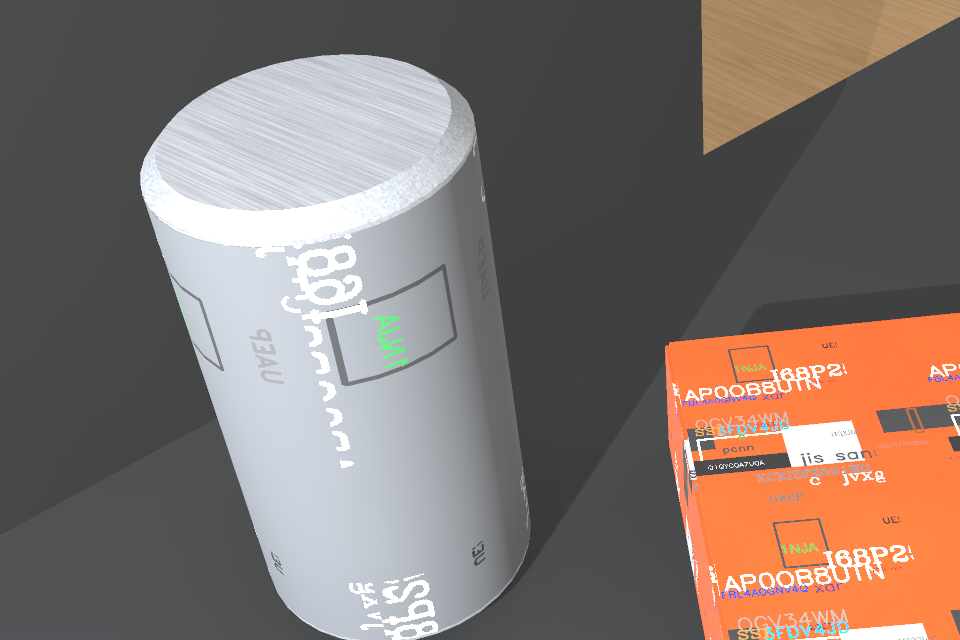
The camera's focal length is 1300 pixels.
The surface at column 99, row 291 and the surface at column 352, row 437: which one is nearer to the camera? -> I'd say the surface at column 352, row 437.
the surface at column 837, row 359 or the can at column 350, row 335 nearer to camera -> The can at column 350, row 335 sits closer.
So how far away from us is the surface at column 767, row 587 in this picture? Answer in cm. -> The camera is 26.0 centimeters from the surface at column 767, row 587.
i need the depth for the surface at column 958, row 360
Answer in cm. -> Approximately 30.5 centimeters.
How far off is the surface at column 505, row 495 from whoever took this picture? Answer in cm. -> It's roughly 29.4 centimeters from the lens.
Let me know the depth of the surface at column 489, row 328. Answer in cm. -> Estimated at 26.8 centimeters.
